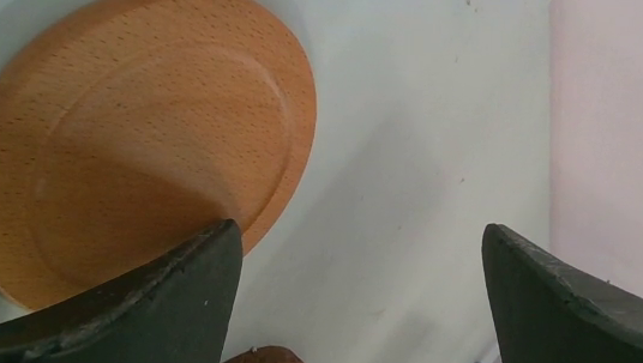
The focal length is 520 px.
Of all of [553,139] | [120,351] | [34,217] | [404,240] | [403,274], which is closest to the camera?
[120,351]

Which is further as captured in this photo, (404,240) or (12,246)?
(404,240)

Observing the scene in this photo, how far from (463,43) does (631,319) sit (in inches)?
5.94

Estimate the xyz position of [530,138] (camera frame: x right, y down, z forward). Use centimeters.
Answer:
(14.0, -2.9, 33.3)

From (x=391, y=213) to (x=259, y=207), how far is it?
0.10 meters

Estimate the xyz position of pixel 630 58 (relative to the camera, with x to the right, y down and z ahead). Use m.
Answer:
(0.157, -0.063, 0.249)

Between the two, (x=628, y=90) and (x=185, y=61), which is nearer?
(x=185, y=61)

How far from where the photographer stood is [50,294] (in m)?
0.12

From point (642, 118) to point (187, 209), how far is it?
26.5 cm

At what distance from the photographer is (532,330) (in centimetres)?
10.4

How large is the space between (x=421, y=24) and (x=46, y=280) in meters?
0.14

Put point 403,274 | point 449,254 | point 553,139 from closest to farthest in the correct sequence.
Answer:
point 403,274, point 449,254, point 553,139

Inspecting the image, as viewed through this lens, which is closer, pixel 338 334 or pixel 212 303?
pixel 212 303

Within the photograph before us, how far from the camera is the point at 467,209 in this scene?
0.32 metres

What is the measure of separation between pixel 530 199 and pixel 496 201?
0.284 ft

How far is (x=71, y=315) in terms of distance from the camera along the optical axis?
8.4 cm

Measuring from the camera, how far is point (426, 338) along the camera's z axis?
0.41m

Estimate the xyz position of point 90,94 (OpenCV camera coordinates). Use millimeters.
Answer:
(-45, -17, 104)

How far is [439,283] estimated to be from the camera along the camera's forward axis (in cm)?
35.6

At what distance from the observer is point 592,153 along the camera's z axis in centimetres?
35.8

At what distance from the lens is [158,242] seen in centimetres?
13.8

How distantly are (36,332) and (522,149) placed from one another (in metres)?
0.31

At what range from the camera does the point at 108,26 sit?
0.327 ft
